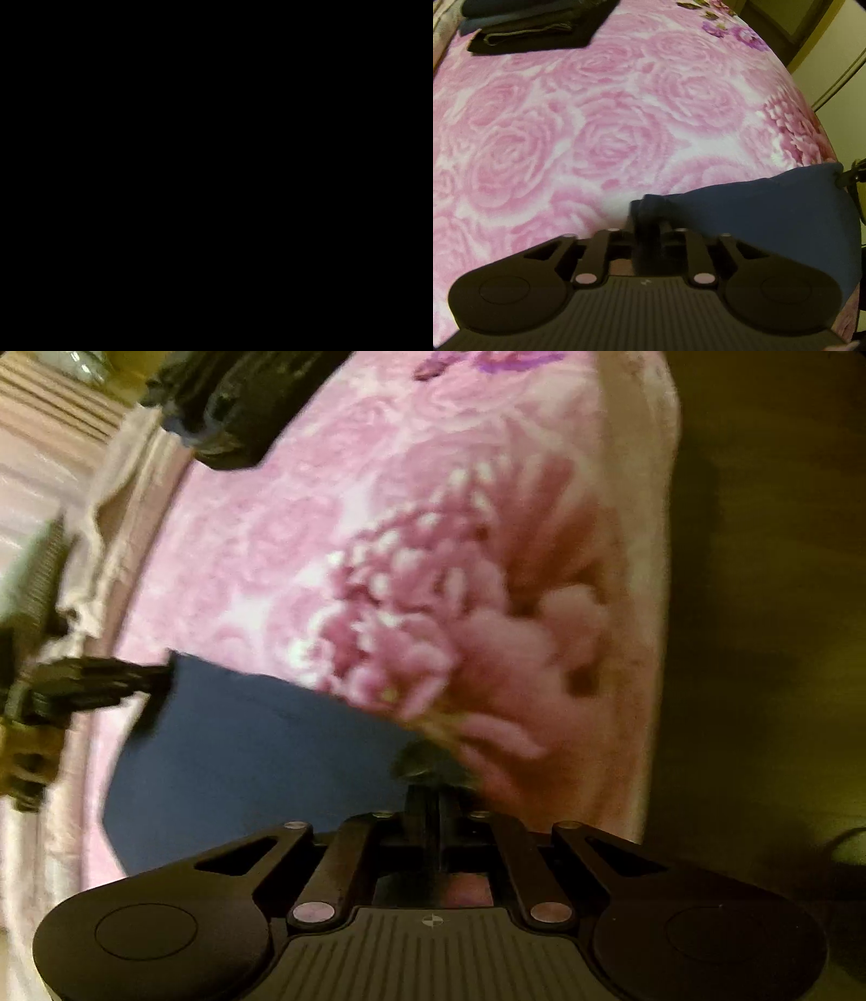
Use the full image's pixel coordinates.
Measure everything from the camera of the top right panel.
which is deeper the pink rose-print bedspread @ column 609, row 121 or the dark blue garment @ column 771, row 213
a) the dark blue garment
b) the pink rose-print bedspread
b)
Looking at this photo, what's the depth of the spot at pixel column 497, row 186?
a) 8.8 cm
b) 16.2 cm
b)
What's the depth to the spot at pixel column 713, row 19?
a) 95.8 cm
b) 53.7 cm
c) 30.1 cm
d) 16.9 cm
c)
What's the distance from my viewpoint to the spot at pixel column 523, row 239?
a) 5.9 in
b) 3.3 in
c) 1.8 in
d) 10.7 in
a)
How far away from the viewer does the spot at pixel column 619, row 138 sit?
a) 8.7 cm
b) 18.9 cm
b)
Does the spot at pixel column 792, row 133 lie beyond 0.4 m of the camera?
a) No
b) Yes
a)
